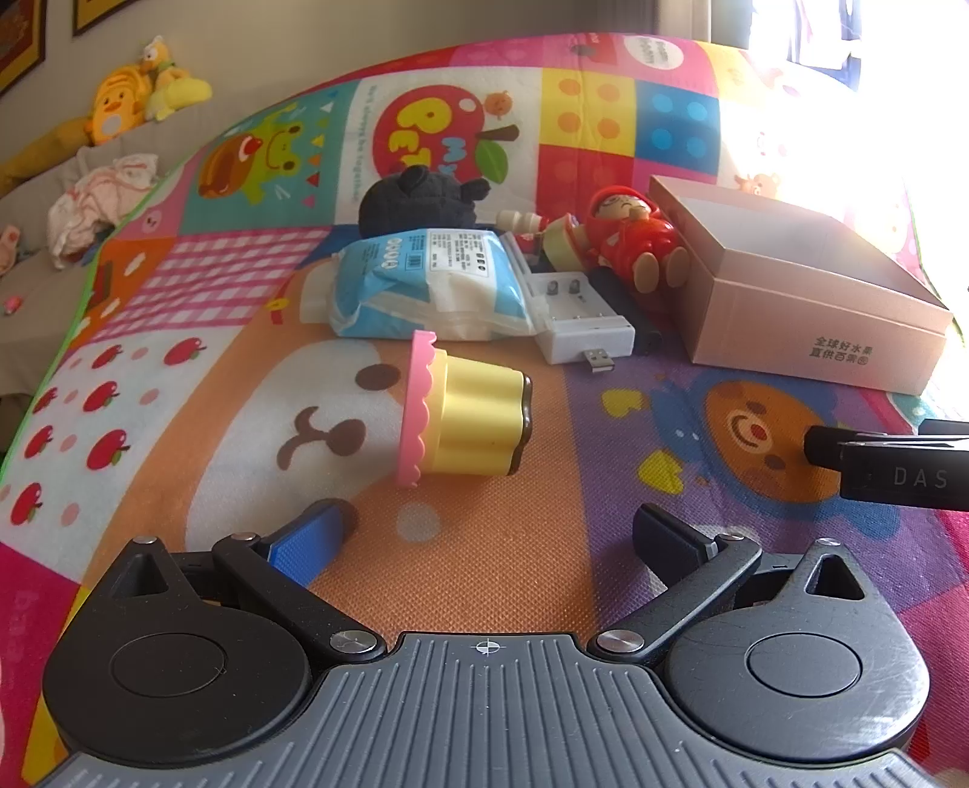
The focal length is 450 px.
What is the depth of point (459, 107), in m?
0.385
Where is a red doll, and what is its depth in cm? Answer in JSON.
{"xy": [636, 237], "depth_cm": 23.3}
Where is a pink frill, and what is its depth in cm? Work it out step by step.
Location: (415, 419)
Endpoints: (407, 486), (425, 331)
Apparent span = √((425 - 407)² + (486 - 331)²) = 156 px
True span ≈ 5.0 cm
Depth = focal length · true span / apparent span = 450 · 5.0 / 156 = 14.4 cm
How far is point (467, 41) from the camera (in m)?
0.930
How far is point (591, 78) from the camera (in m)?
0.376
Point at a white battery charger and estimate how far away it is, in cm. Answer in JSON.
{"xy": [582, 322], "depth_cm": 22.8}
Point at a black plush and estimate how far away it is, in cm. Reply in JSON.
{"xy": [418, 200], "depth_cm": 28.6}
